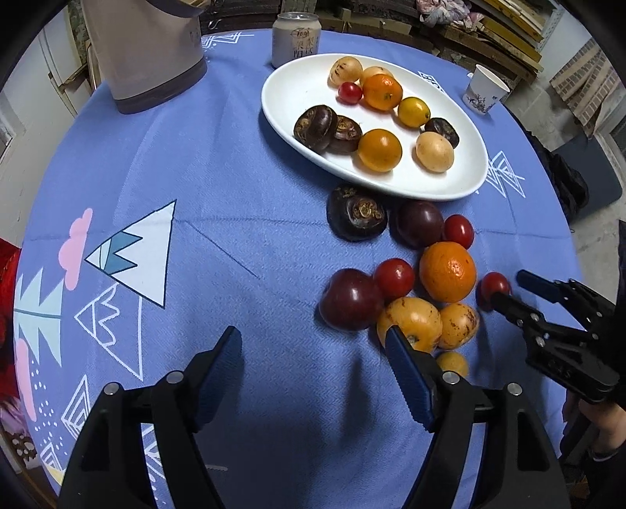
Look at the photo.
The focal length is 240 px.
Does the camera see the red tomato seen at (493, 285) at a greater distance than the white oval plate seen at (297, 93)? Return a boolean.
false

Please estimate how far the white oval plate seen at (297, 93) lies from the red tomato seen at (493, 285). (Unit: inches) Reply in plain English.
About 11.2 inches.

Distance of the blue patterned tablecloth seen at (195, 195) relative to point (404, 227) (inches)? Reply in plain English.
roughly 6.9 inches

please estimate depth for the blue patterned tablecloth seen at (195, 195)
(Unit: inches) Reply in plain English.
Approximately 7.2 inches.

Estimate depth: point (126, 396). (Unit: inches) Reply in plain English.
Point (126, 396) sits about 2.4 inches away.

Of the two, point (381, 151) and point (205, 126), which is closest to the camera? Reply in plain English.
Point (381, 151), it seems.

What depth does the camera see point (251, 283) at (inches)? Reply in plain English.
Its depth is about 6.6 inches.

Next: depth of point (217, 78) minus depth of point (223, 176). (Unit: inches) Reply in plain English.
by 2.1 inches

